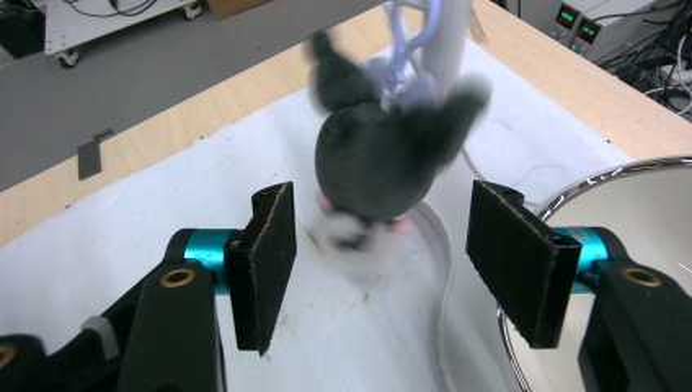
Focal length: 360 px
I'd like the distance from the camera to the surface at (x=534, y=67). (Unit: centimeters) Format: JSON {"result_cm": 32.0}
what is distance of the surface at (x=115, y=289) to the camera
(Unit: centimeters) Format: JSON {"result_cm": 24.9}
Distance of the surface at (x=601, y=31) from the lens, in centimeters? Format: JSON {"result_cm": 102.4}
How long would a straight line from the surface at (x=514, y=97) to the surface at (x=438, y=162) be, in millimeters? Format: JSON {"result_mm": 183}
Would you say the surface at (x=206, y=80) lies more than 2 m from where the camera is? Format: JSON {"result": false}
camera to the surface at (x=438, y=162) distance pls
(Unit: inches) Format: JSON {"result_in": 6.0}
